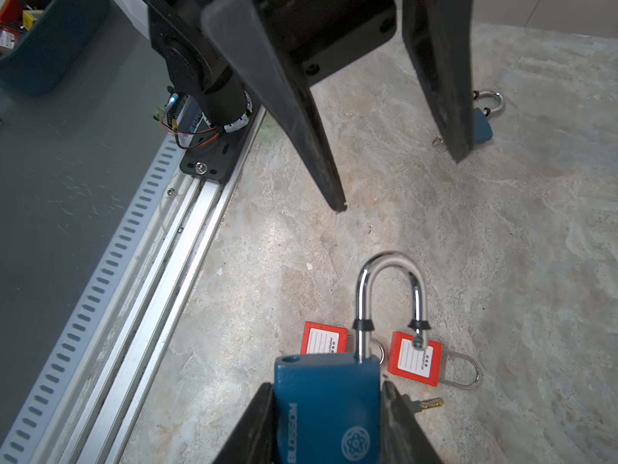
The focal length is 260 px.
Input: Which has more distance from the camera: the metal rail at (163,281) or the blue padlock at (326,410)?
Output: The metal rail
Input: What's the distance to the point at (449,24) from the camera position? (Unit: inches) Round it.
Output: 3 inches
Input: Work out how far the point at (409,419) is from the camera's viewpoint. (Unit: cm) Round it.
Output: 7 centimeters
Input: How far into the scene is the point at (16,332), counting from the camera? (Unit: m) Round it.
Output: 0.33 meters
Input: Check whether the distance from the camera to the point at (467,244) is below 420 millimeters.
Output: Yes
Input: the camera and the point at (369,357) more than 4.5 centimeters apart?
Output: Yes
